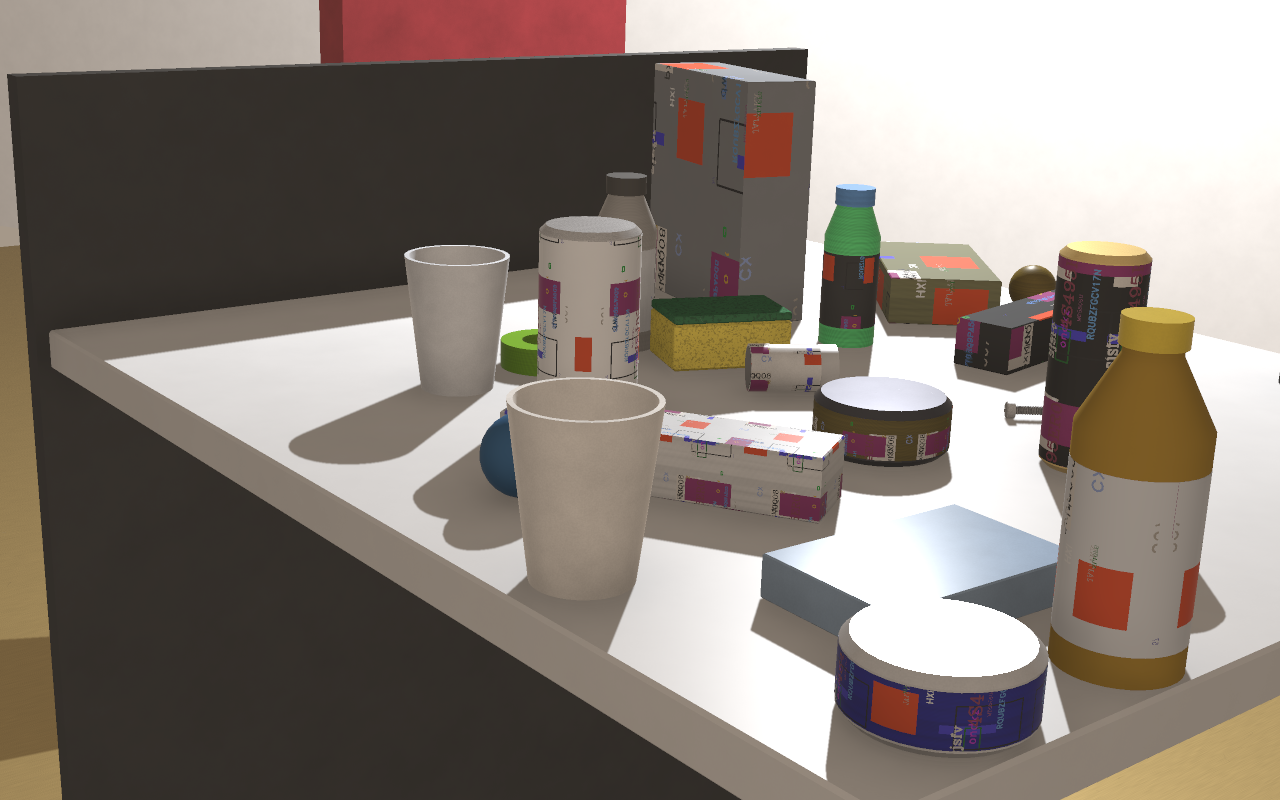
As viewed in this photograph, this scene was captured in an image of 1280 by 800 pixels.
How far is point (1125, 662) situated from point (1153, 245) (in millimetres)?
3292

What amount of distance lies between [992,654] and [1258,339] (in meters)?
3.368

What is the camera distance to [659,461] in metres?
0.922

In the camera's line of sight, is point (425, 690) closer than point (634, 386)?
No

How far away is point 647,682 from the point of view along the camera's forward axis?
71.0cm

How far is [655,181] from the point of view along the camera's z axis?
1426mm

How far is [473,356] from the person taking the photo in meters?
1.101

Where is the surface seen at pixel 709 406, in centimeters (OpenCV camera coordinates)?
(4.6, 0.4, 110.5)

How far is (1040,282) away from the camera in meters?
1.381

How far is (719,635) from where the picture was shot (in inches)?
29.70

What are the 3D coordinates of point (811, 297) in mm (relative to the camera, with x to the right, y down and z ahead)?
(148, -89, 1432)

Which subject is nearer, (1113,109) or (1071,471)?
(1071,471)

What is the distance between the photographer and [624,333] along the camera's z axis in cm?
105.8

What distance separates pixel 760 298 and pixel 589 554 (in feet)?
1.631

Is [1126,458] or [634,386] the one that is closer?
[1126,458]

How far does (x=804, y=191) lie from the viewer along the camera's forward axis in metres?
1.316

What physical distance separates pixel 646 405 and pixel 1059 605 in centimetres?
21.6
